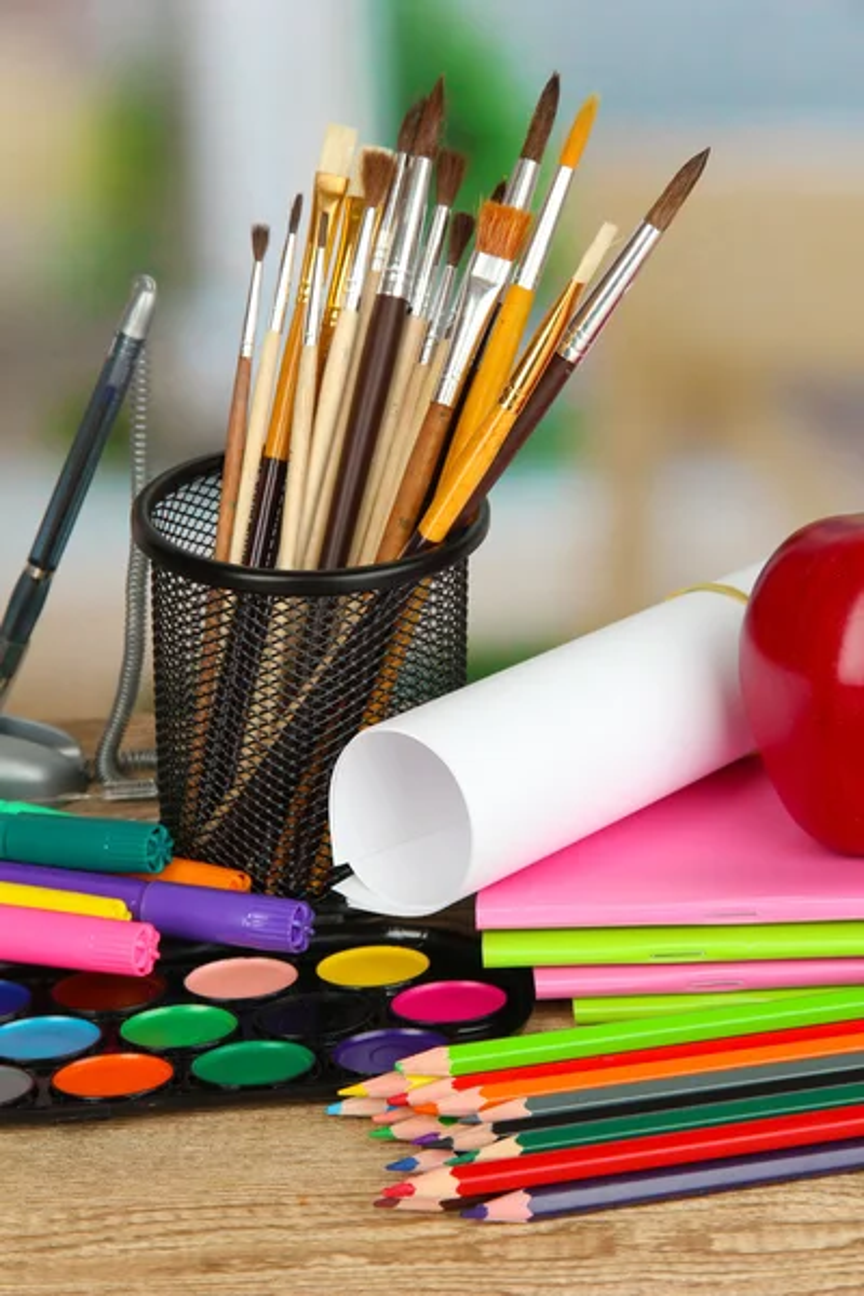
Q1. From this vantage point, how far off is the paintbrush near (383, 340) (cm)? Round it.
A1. 76

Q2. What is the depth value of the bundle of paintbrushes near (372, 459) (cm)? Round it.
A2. 77

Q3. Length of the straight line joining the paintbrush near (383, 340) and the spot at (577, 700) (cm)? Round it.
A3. 11

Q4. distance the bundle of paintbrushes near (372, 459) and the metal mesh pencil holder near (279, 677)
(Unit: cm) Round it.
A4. 6

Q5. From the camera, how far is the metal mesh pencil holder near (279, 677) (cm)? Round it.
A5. 75

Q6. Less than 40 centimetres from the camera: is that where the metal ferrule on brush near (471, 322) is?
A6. No.

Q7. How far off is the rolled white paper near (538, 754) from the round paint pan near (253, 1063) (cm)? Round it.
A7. 10

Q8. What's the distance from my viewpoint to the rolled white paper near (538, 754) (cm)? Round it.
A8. 71

